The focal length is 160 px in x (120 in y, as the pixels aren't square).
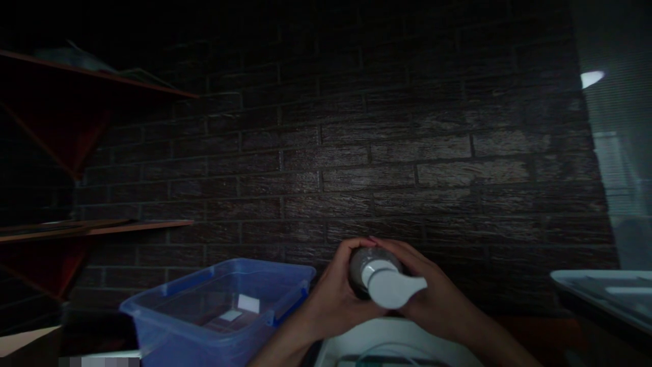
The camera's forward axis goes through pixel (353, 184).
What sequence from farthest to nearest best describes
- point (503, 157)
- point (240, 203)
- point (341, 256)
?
point (240, 203) → point (503, 157) → point (341, 256)

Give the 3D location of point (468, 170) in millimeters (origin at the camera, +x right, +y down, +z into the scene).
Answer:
(344, -57, 482)

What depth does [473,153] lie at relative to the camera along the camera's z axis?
484mm

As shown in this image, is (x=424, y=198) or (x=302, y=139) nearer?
(x=424, y=198)

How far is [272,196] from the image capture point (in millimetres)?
573

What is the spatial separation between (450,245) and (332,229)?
36.2 cm

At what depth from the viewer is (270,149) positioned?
586mm

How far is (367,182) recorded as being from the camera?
52.7cm

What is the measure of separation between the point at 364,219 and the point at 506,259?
16.78 inches

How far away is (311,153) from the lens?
0.56 meters

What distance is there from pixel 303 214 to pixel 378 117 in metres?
0.50

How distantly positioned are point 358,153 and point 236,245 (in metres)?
0.61

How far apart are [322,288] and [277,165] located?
1.693 ft

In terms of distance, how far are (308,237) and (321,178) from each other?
267 millimetres

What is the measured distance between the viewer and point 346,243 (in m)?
0.22

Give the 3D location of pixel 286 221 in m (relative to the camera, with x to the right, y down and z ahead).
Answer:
(-0.230, 0.169, 0.560)

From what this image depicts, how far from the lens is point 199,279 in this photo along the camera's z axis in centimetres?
46.1

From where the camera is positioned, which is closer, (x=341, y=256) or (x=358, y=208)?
(x=341, y=256)

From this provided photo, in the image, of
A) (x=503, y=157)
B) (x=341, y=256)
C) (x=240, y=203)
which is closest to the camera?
(x=341, y=256)

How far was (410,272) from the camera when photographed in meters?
0.20

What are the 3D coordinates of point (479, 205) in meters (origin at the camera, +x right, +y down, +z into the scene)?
(0.371, 0.080, 0.475)

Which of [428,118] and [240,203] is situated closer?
[428,118]

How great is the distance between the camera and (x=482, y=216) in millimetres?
472
